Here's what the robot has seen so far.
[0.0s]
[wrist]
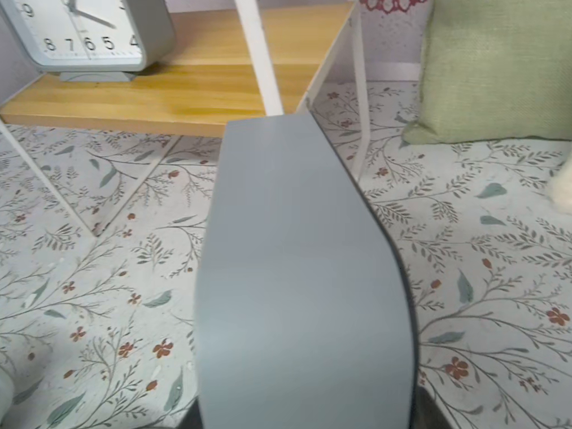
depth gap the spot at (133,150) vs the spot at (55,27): 23.5cm
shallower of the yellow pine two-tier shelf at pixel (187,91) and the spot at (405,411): the spot at (405,411)
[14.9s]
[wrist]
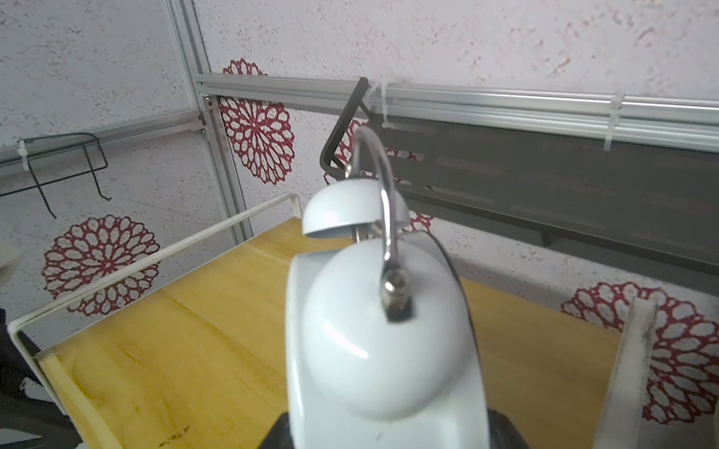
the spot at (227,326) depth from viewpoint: 24.1cm
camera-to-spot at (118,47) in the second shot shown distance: 63.8cm
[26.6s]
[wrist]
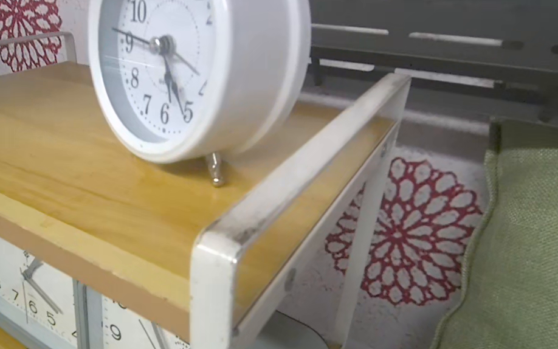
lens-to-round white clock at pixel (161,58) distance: 16.4cm
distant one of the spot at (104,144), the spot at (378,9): the spot at (378,9)
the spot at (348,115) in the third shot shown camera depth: 18.1cm
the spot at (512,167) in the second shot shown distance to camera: 32.9cm
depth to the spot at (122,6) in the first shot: 31.1cm
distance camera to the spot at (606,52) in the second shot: 30.2cm
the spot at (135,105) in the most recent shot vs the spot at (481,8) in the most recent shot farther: the spot at (481,8) in the most recent shot
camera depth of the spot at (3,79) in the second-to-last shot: 55.5cm
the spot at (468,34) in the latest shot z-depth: 36.5cm
